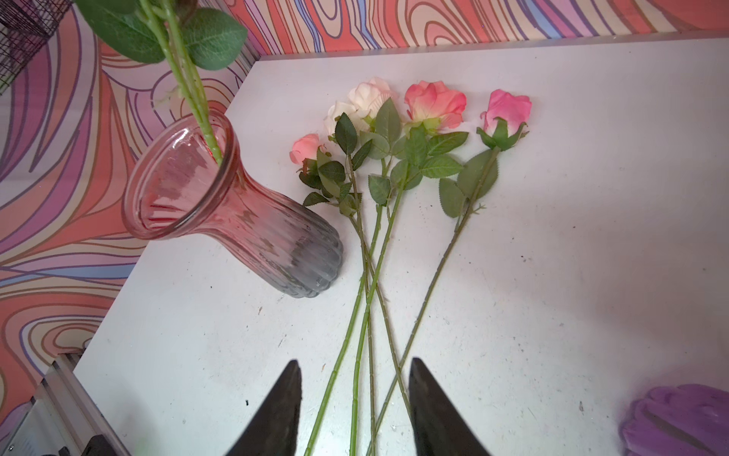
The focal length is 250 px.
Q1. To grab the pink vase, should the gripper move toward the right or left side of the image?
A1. left

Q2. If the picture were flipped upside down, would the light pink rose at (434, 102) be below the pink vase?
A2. yes

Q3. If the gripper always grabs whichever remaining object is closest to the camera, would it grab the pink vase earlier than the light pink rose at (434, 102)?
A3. yes

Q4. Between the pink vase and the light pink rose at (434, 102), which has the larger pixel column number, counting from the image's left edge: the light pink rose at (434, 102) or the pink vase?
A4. the light pink rose

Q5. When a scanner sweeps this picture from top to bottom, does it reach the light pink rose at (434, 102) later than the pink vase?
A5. no

